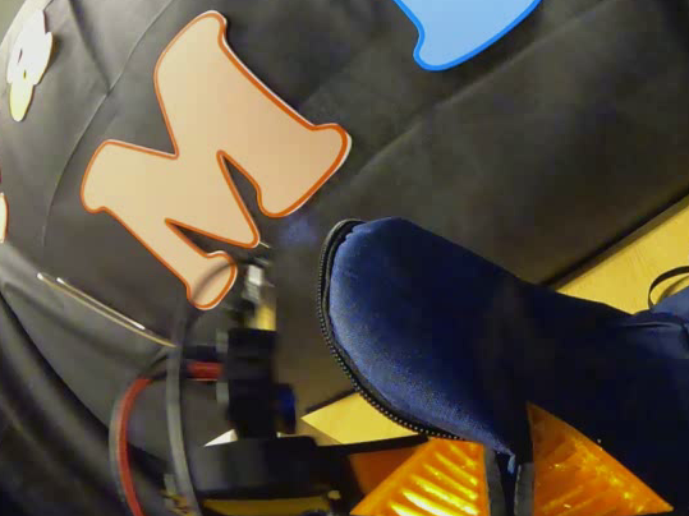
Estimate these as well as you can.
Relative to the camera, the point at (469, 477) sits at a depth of 9 cm.
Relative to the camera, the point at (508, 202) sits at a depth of 48 cm.
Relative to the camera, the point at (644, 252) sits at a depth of 46 cm.
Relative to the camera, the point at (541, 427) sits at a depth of 11 cm.
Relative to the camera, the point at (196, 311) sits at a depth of 70 cm.
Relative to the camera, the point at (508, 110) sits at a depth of 42 cm.
